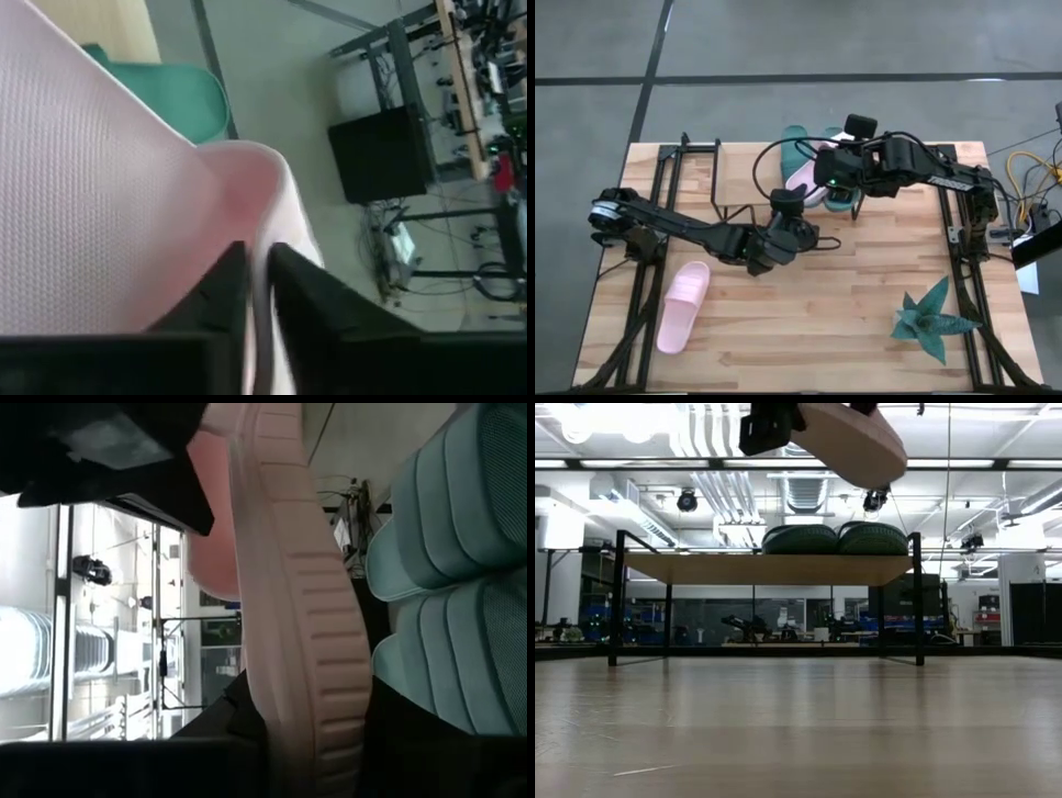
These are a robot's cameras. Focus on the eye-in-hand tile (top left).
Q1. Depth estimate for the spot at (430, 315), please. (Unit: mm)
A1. It's roughly 3297 mm from the lens.

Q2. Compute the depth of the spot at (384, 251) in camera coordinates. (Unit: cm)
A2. 299.1 cm, roughly.

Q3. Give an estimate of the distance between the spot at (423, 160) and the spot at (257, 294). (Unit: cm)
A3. They're about 247.5 cm apart.

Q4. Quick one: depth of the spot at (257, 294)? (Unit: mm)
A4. The camera is 97 mm from the spot at (257, 294).

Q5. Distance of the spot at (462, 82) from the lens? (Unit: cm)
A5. Depth: 243.9 cm.

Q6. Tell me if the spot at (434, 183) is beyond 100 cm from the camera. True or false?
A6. true

